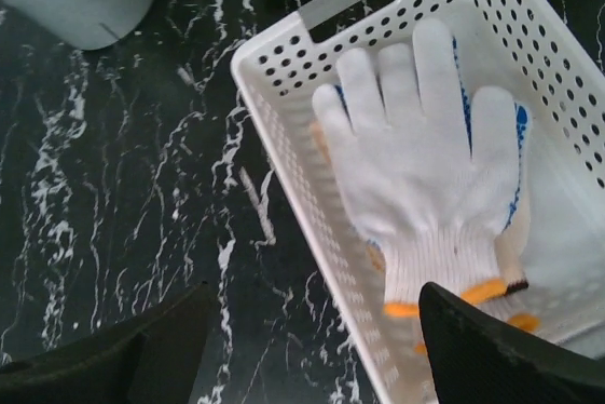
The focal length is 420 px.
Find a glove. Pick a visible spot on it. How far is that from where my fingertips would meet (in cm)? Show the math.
Where the fingertips would meet: pixel (316, 291), depth ≈ 14.9 cm
Glove: pixel (424, 196), depth ≈ 29.8 cm
Forward = object depth - fingertip depth = 29.8 - 14.9 = 14.9 cm
Right of the fingertips ≈ 7.4 cm
Down from the fingertips ≈ -4.7 cm
Total distance = √(forward² + right² + down²) = √(14.9² + 7.4² + (-4.7)²) = 17.3 cm
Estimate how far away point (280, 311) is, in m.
0.36
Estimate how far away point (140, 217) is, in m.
0.41
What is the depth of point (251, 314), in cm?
36.8
